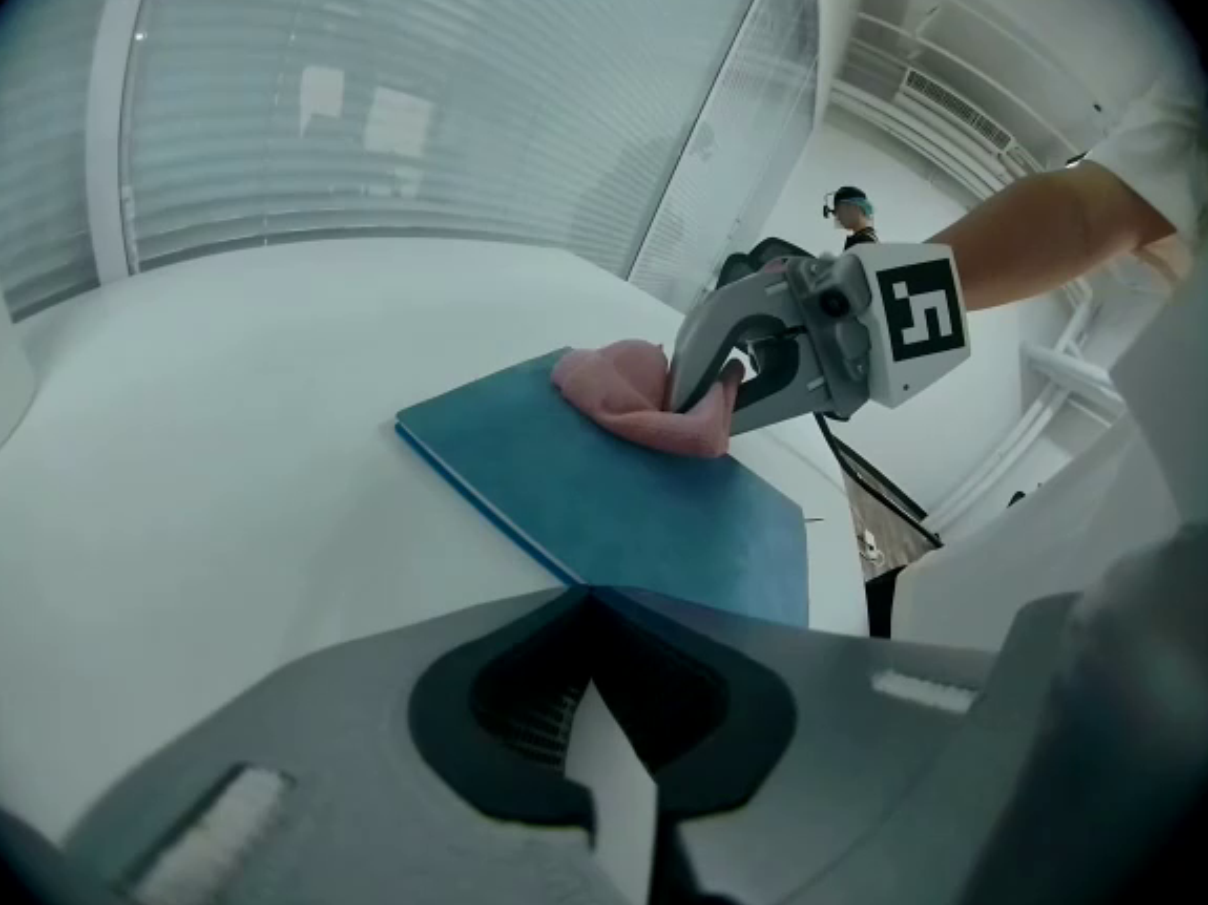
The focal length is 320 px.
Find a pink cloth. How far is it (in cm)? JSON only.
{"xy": [618, 383], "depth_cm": 18.6}
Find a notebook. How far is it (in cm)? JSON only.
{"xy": [606, 509], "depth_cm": 14.3}
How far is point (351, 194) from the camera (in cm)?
27.2
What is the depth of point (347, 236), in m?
0.292
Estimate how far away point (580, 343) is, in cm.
28.9
